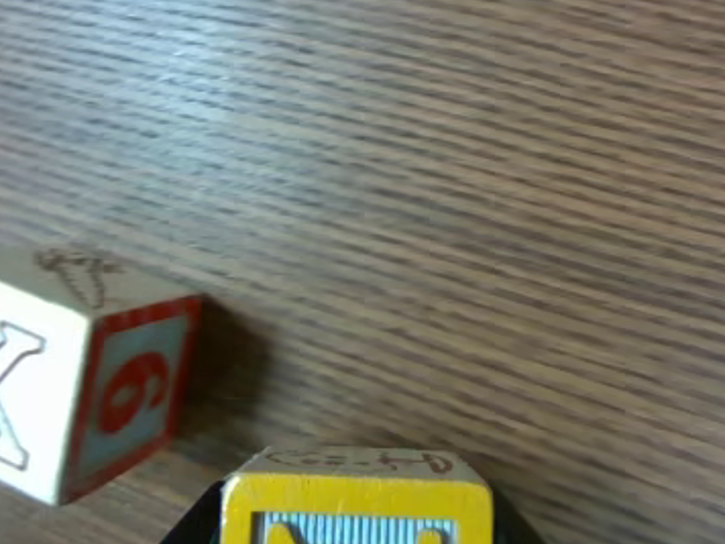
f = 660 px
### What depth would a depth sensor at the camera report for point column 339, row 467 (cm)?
8.0 cm

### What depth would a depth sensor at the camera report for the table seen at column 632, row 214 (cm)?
9.4 cm

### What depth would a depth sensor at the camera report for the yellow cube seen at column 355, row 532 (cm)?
7.2 cm

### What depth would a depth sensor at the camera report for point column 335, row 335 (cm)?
10.8 cm

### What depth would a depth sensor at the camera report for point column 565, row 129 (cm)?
9.6 cm

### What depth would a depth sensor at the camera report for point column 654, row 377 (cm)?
9.5 cm

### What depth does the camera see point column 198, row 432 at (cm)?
11.6 cm

